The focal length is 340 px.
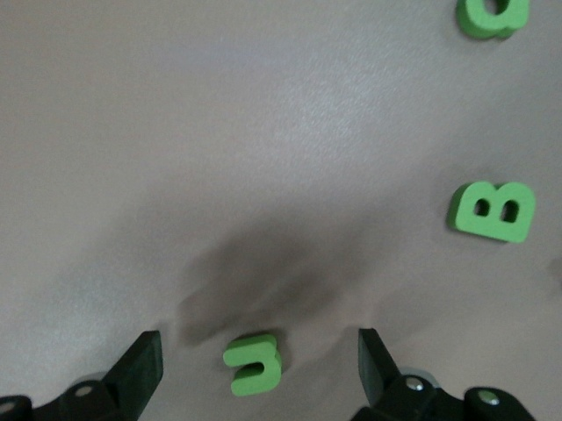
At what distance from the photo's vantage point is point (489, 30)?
0.135 metres

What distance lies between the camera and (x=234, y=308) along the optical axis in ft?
0.511

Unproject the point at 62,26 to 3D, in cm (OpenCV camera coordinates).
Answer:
(-9.5, -8.0, 14.6)

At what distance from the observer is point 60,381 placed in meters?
0.161

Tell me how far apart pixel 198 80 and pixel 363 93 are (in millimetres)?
71

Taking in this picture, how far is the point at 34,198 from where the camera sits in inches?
6.03

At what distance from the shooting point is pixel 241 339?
157 mm

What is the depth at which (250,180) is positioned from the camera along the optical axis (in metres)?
0.150

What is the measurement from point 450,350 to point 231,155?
0.133m

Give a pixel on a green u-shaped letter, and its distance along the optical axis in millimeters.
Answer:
(253, 363), 161 millimeters

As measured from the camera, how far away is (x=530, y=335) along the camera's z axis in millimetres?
154

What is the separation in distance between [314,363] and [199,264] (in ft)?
0.231

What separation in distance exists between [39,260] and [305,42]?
0.510ft

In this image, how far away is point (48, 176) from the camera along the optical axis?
0.499 feet

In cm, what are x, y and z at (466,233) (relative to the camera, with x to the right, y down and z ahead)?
(8.2, 1.0, 15.0)
